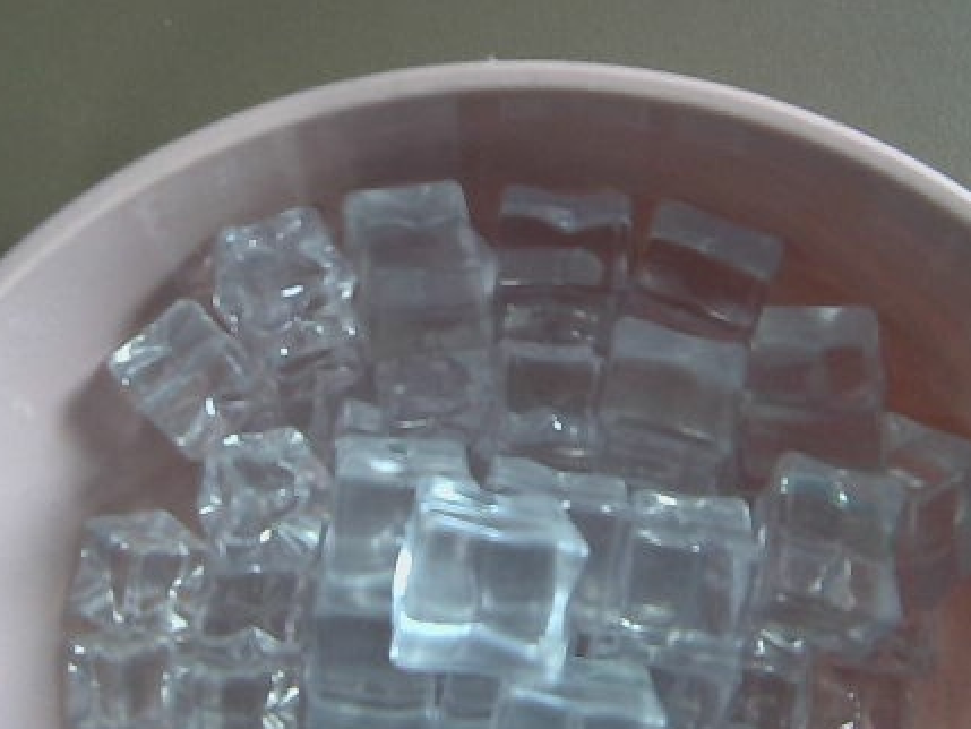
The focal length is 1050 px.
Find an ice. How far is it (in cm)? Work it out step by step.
Position in the image: (492, 564)
Endpoints: (469, 670), (504, 494)
Size in pixels = sqrt((504 - 469)^2 + (670 - 494)^2) = 179 px
Actual size ≈ 2.8 cm
Depth = focal length * actual size / size in pixels = 1050 * 2.8 / 179 = 16.4 cm
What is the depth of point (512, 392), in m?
0.179
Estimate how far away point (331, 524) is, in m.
0.181
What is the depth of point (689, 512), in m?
0.179
